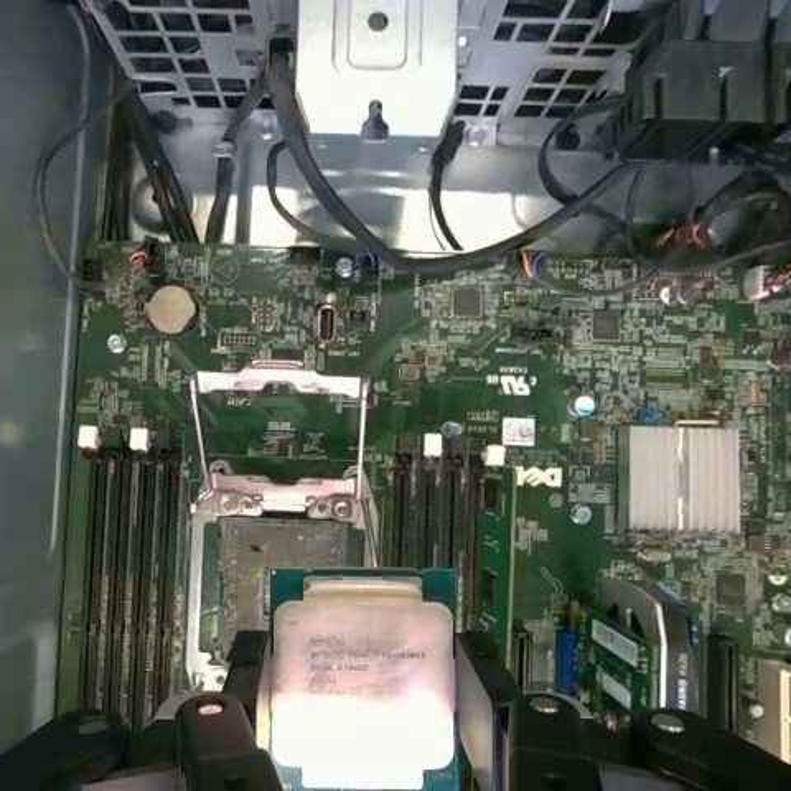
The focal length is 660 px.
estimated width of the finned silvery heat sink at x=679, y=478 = 46mm
